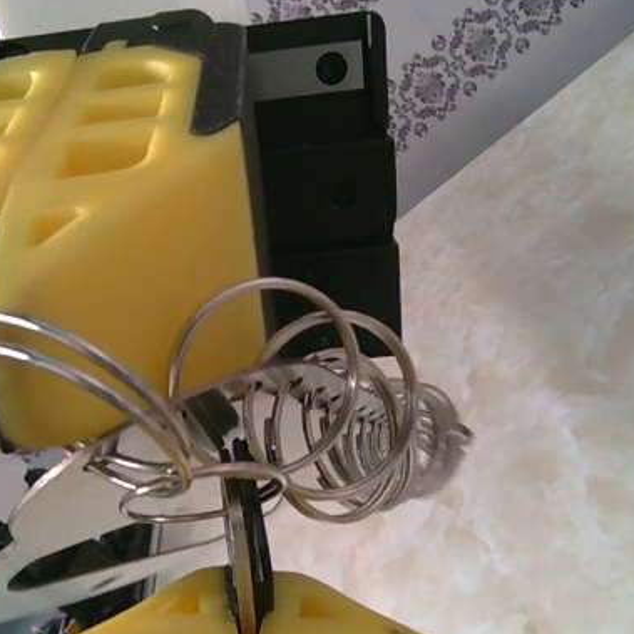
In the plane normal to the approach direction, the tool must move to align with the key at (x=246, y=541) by 1 millimetre left and 17 millimetres up.
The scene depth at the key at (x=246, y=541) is 82 millimetres.
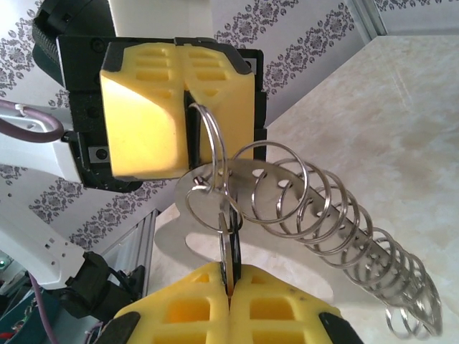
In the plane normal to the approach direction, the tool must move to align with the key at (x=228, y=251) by 1 millimetre left and 18 millimetres up.
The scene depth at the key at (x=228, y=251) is 80 millimetres.
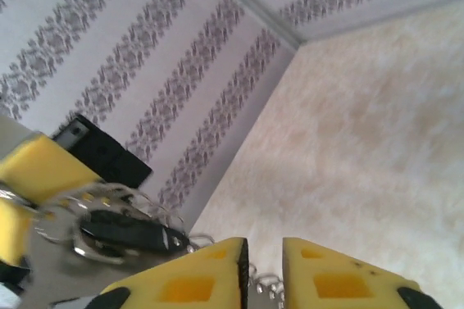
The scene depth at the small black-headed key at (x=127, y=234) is 133 millimetres.
